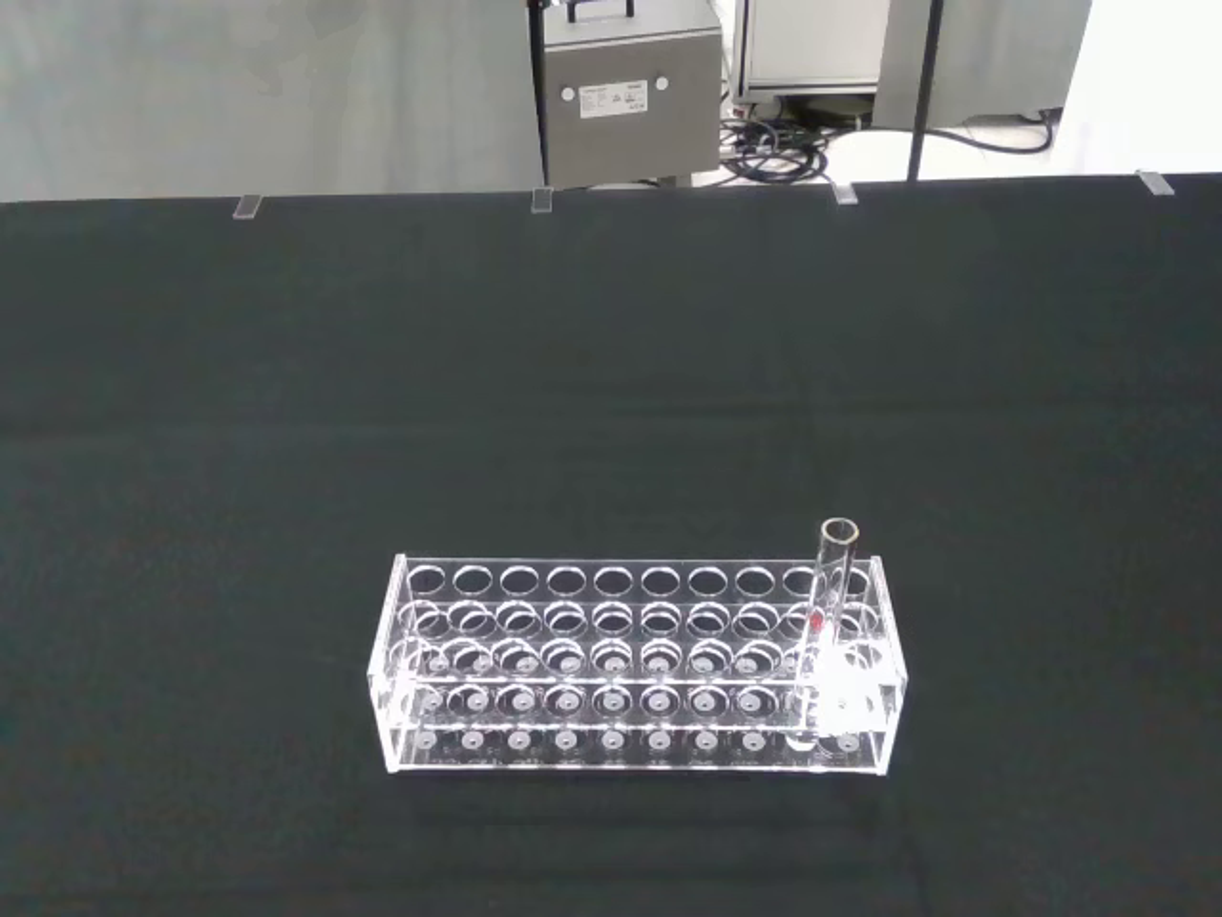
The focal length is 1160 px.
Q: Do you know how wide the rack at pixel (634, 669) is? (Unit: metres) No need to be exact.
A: 0.10 metres
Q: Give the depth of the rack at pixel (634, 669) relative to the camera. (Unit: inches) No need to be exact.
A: 22 inches
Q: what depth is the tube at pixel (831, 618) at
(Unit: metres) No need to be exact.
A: 0.53 metres
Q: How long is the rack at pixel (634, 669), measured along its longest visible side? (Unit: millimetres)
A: 249 millimetres
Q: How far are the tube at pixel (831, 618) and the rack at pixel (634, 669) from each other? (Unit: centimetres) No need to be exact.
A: 10 centimetres
